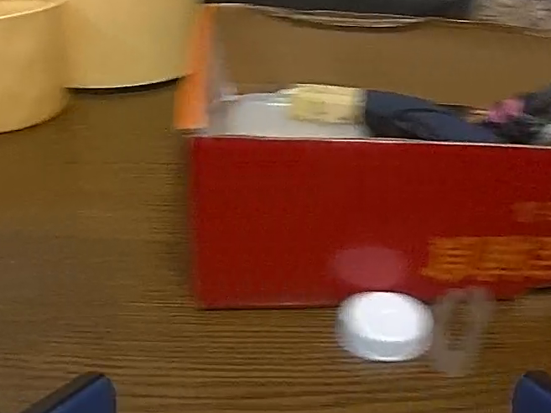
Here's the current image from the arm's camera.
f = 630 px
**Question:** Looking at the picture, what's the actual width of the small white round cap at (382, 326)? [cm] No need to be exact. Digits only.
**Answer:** 3

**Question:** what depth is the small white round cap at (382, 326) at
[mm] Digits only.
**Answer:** 217

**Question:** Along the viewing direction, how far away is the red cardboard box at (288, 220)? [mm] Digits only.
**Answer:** 214

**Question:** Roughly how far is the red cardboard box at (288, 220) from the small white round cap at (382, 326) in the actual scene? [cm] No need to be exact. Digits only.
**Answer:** 5

